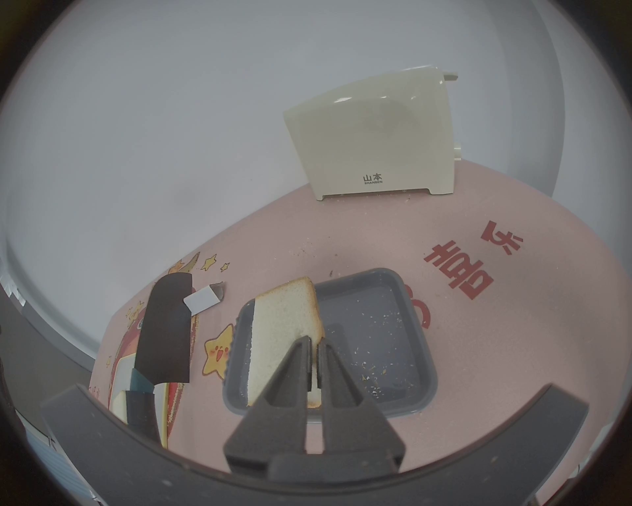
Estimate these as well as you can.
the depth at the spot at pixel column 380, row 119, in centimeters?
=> 15.7 cm.
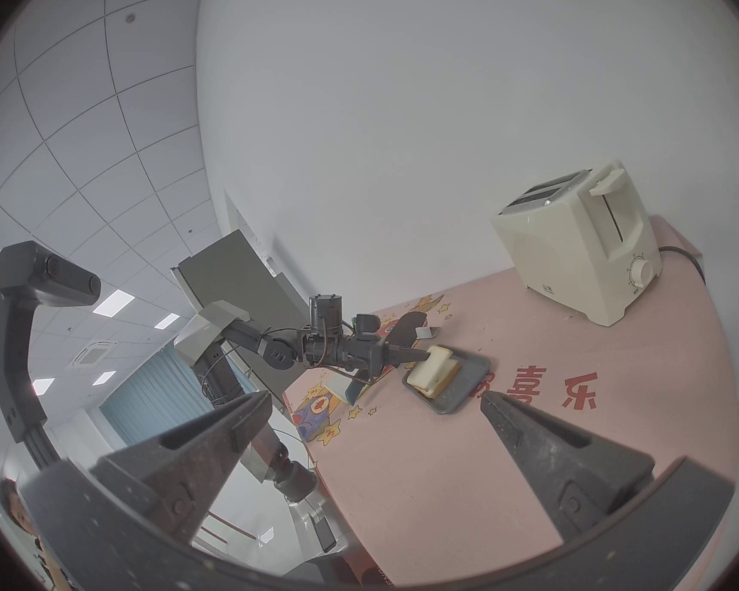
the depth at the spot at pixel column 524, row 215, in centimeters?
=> 24.1 cm.
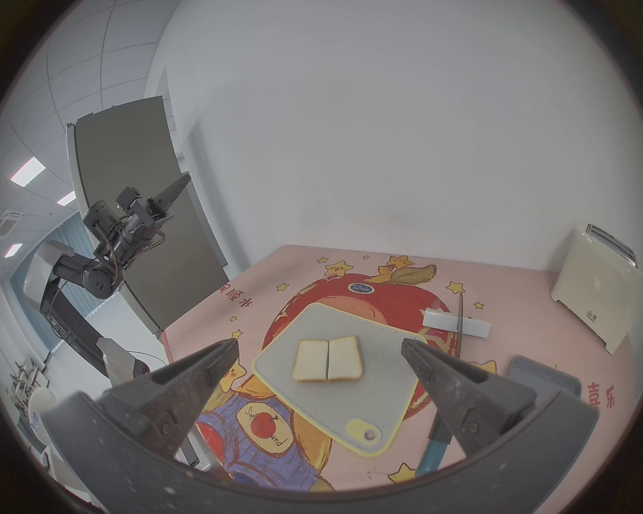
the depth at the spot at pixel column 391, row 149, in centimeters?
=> 29.4 cm.
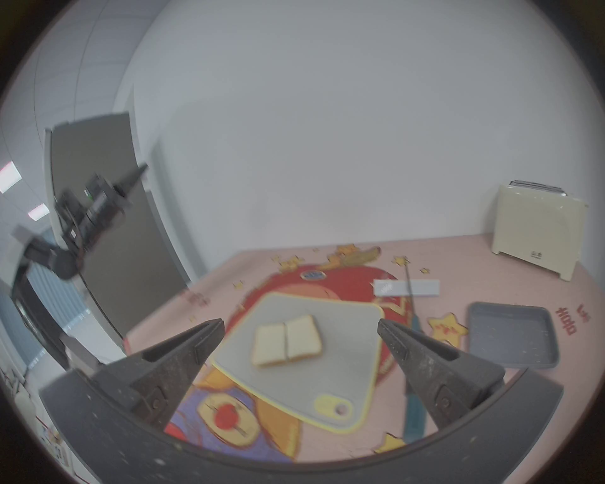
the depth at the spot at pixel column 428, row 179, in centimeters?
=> 32.4 cm.
